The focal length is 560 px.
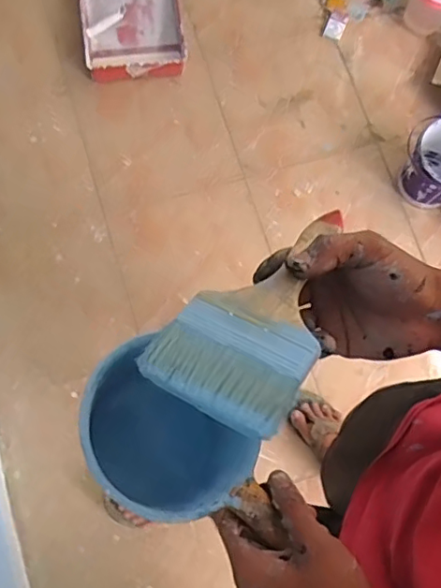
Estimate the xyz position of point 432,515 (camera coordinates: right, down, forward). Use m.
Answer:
(0.164, 0.172, 0.437)

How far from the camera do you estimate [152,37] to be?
66.87 inches

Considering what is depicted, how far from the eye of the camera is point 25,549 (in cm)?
126.1

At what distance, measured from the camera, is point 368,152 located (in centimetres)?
156.9

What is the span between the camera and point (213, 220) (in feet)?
4.980

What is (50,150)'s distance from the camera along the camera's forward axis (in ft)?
5.086

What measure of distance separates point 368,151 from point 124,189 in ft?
2.234

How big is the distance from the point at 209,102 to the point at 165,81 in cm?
13.6

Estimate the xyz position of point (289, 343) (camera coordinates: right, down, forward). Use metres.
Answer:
(0.044, 0.031, 0.358)

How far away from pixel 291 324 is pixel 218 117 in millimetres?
1332

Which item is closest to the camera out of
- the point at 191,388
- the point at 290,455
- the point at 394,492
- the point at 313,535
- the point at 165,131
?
the point at 191,388

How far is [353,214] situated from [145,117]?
0.643 meters

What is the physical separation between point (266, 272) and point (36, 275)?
3.844 feet

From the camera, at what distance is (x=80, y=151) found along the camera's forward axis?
1543mm

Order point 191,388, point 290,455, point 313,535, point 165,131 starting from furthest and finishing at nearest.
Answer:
point 165,131 → point 290,455 → point 313,535 → point 191,388

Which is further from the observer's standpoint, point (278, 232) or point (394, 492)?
point (278, 232)

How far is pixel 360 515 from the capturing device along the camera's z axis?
552 millimetres

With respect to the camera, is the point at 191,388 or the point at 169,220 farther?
the point at 169,220

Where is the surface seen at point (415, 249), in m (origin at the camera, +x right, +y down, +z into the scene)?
(0.536, -0.122, 1.555)

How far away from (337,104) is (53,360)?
1.076m

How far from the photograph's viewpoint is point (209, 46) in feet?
5.391

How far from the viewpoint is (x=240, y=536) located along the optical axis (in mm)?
409

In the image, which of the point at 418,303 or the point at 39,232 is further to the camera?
the point at 39,232
